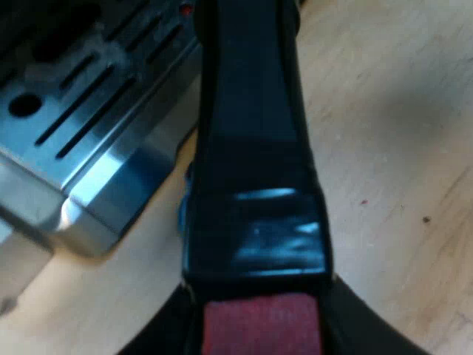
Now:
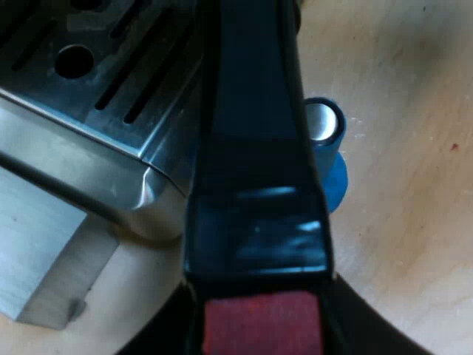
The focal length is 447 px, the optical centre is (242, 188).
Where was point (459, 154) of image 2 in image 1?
[367, 209]
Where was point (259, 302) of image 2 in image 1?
moved
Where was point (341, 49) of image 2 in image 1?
hidden
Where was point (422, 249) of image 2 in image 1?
hidden
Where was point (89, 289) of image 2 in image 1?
[22, 292]
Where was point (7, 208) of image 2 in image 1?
out of view
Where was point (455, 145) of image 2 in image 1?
[364, 201]
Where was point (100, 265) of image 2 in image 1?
[32, 275]
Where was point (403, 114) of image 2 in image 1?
[322, 167]
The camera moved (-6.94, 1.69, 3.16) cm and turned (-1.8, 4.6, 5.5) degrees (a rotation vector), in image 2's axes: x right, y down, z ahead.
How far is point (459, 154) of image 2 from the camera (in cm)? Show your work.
In image 1: (367, 209)
Lens distortion: small
Without the rotation = (367, 209) rotated by (1.8, -4.6, -5.5) degrees = (330, 185)
Parallax in x = 330 - 459 = -129 px
Pixels from centre = 330 - 242 = 88 px
Depth = (focal length * move right - pixels from centre * move ahead) / parallax = (447 * (-6.94) - 88 * 3.16) / (-129) = (-3102.18 - 278.08) / (-129) = -3380.26 / (-129) = 26.2 cm
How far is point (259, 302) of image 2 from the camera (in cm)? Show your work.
In image 1: it moved, so can't triangulate
Depth ≈ 7.3 cm
